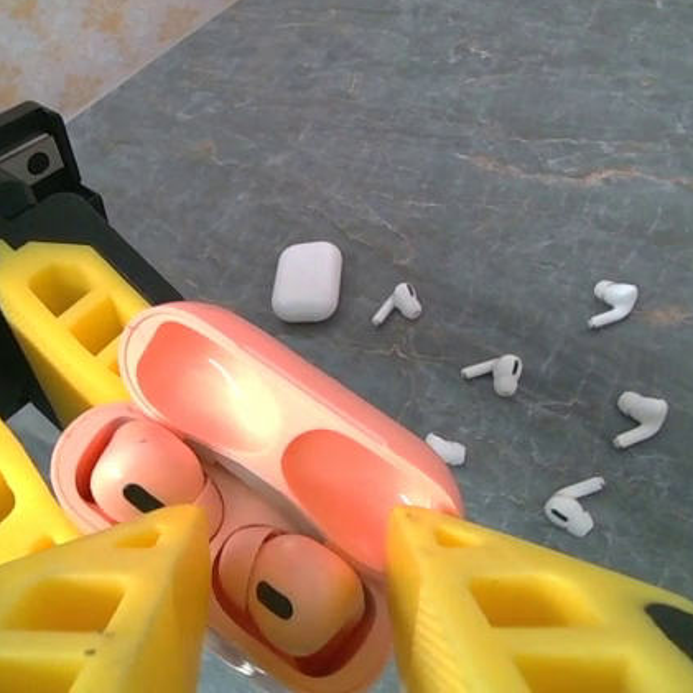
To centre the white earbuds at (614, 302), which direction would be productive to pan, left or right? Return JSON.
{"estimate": "right"}

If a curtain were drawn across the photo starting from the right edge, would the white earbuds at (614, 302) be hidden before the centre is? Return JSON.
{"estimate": "yes"}

